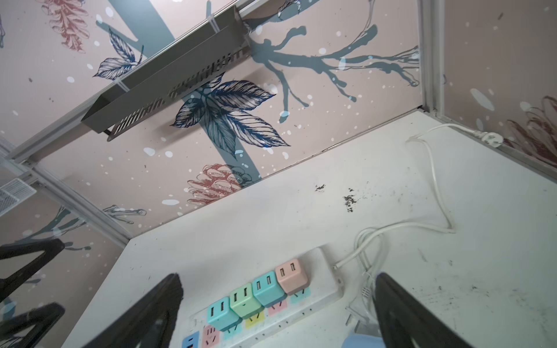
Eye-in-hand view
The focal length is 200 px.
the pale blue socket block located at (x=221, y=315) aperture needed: 1.6 inches
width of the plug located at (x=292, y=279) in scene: 1.7 inches
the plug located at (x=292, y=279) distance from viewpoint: 11.7 inches
